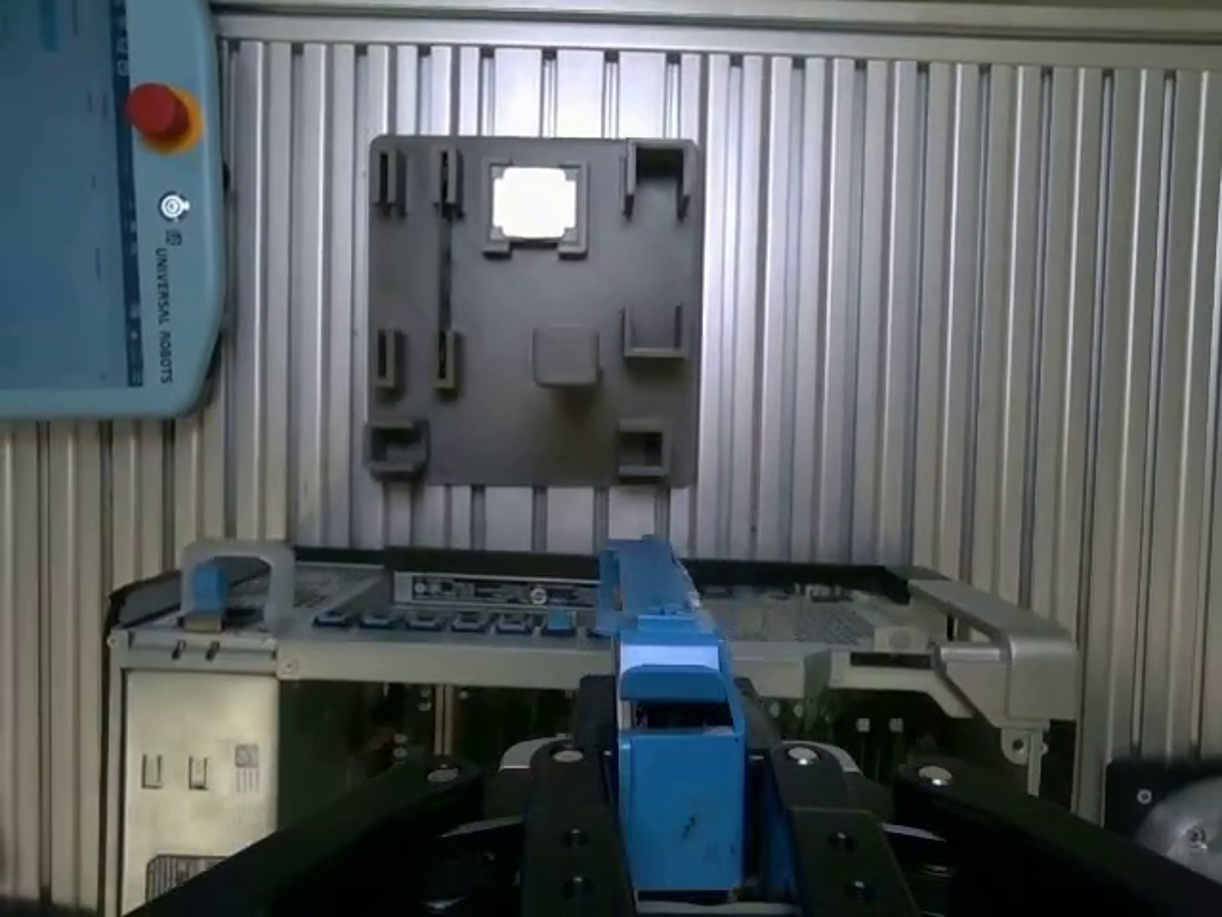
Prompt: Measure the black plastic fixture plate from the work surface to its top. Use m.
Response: 0.140

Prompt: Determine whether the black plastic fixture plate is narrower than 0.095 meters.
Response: nope

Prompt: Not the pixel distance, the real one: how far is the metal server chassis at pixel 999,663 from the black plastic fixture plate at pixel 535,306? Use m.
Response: 0.319

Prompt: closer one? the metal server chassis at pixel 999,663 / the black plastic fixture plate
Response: metal server chassis

